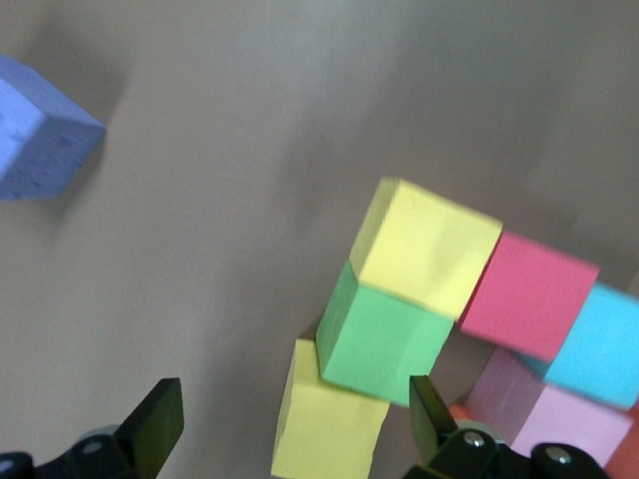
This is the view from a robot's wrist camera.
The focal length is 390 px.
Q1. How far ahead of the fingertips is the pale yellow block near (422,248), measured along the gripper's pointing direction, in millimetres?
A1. ~49 millimetres

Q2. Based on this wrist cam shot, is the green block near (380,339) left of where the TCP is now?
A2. nope

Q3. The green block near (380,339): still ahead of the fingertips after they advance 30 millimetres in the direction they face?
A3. yep

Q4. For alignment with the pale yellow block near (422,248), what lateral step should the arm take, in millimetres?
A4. 66 millimetres right

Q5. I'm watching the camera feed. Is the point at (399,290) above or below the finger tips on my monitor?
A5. above

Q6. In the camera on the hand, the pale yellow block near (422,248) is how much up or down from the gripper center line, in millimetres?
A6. 50 millimetres up

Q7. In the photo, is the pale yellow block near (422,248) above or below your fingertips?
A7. above

